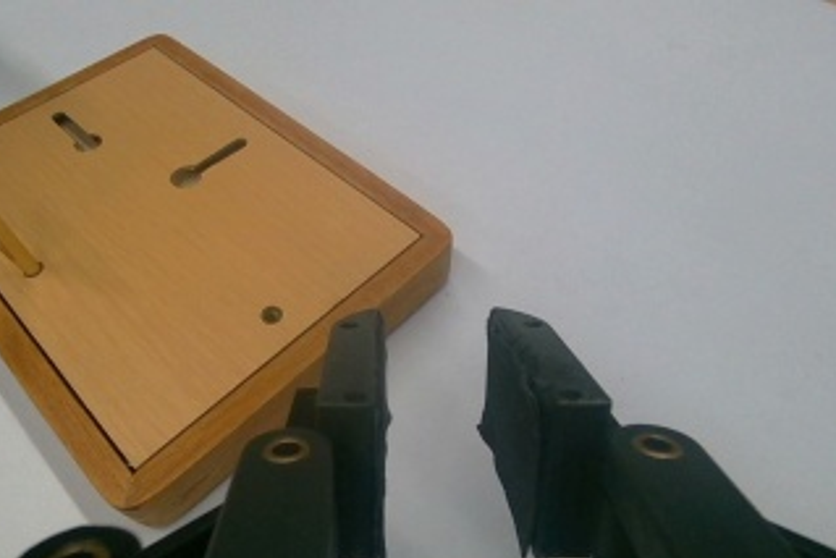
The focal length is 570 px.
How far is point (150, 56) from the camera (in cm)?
23.5
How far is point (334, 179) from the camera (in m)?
0.192
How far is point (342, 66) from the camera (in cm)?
26.2
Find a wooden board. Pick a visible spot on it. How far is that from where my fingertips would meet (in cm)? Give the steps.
Where the fingertips would meet: pixel (432, 347), depth ≈ 11.2 cm
Wooden board: pixel (158, 334), depth ≈ 16.1 cm
Ahead = object depth - fingertip depth = 16.1 - 11.2 = 4.9 cm
Right of the fingertips ≈ -7.4 cm
Down from the fingertips ≈ -0.1 cm
Distance = √(ahead² + right² + down²) = √(4.9² + (-7.4)² + (-0.1)²) = 8.9 cm
